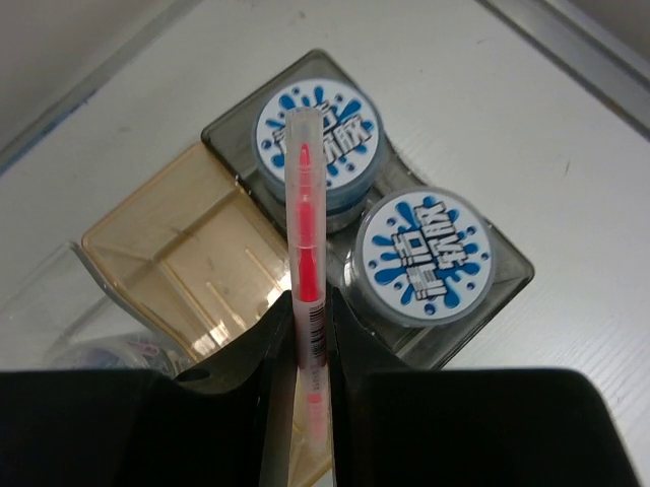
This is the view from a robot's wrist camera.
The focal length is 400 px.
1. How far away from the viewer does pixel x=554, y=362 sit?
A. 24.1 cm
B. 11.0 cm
A
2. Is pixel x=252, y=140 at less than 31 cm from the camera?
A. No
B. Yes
B
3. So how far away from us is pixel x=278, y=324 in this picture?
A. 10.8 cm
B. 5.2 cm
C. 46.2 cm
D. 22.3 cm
A
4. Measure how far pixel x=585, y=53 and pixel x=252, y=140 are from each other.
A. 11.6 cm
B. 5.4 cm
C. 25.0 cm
C
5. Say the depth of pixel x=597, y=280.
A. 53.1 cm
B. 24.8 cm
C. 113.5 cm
B
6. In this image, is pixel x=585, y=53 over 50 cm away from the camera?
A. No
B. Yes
A
